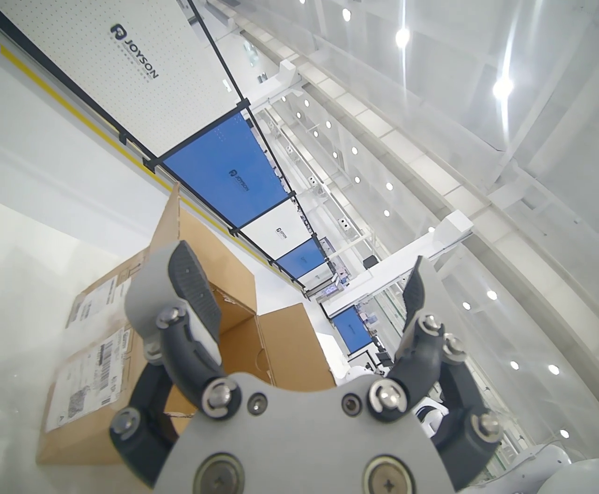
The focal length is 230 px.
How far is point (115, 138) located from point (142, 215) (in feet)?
2.72

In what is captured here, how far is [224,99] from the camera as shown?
200.7 centimetres

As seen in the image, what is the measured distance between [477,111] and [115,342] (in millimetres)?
8773

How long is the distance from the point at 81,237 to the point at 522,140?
8.77m

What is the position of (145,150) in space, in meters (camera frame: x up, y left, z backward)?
(0.909, 1.514, -2.032)

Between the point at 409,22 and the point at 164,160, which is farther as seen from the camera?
the point at 409,22

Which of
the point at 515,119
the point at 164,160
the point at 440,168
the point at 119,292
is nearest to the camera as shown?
the point at 119,292

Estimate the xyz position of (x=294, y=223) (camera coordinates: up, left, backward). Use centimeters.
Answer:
(41.4, 19.2, -394.5)

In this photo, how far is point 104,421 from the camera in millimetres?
211

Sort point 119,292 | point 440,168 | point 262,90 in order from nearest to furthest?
point 119,292 → point 440,168 → point 262,90

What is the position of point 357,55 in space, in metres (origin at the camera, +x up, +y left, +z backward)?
(7.358, -1.958, -8.275)

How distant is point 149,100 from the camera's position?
5.769 feet

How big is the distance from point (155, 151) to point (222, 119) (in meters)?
0.72

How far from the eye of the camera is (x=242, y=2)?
999.2 centimetres

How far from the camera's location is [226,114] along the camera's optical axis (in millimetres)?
2106

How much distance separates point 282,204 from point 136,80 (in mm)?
2150

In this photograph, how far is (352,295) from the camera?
26.037 feet

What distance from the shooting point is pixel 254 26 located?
10.05m

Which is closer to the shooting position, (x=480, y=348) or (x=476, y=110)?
(x=476, y=110)

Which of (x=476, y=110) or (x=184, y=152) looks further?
(x=476, y=110)

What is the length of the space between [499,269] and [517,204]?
2.08m

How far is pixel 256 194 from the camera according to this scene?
306.2 centimetres

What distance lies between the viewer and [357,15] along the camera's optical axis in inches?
286.25
